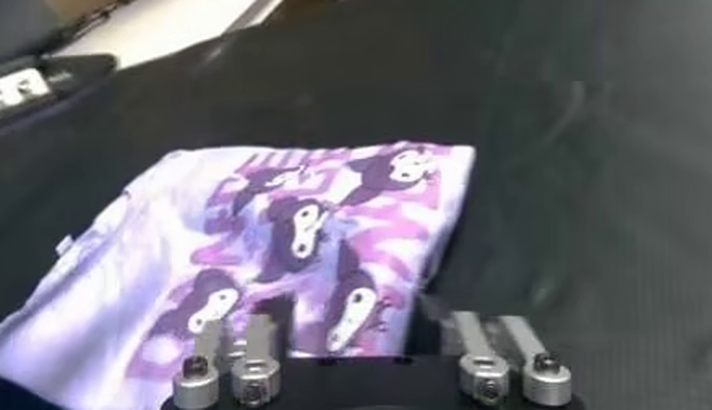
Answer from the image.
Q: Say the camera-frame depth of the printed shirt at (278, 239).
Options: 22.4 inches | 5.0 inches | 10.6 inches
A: 10.6 inches
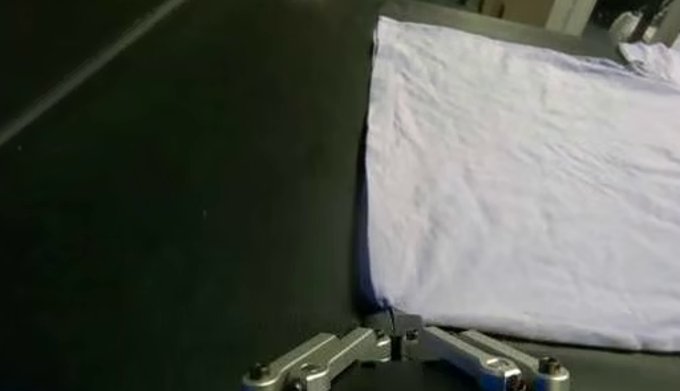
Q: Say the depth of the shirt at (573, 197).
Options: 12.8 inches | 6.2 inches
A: 12.8 inches
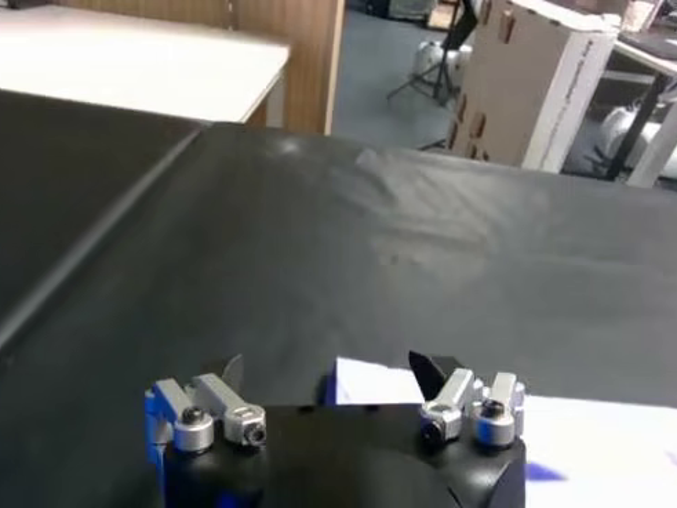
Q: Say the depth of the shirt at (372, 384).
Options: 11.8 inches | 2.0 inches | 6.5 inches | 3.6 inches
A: 11.8 inches
